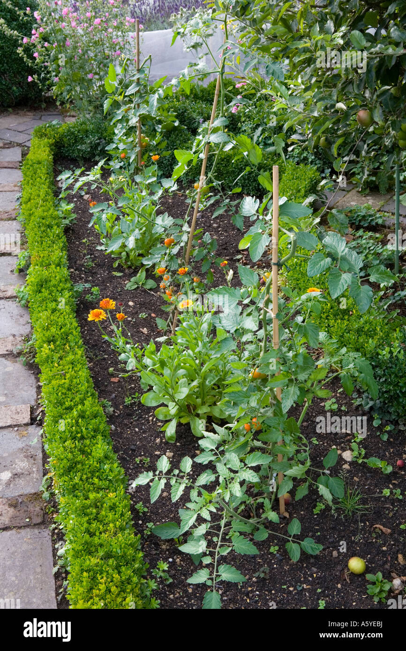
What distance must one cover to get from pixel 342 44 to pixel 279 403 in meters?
1.62

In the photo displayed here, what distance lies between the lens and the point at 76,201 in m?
4.85

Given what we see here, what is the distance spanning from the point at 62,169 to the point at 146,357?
3.26m

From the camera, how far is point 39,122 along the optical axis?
21.3 ft

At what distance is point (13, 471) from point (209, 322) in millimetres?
1145

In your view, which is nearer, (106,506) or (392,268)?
(106,506)

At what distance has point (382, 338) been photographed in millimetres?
2811

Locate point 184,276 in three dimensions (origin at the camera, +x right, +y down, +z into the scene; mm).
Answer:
(-105, -284, 3176)

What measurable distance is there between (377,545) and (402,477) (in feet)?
1.24

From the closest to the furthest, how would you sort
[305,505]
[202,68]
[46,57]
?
[305,505] < [202,68] < [46,57]

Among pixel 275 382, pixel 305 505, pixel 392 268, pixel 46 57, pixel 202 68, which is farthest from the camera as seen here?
pixel 46 57

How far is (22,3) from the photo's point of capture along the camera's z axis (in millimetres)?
6391

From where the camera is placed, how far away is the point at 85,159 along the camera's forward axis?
5.47 m

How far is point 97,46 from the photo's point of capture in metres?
5.74

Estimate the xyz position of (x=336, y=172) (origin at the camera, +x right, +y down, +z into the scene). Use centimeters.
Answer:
(121, -139, 497)

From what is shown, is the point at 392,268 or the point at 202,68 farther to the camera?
the point at 392,268

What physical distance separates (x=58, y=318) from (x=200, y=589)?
176 cm

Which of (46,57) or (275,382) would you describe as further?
(46,57)

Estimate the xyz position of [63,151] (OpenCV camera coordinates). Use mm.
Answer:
(-1386, -1737, 5469)

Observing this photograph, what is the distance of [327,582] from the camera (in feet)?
6.73

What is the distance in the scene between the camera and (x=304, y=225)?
7.43ft

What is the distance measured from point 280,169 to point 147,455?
3.03m

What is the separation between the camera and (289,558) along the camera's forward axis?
215 cm
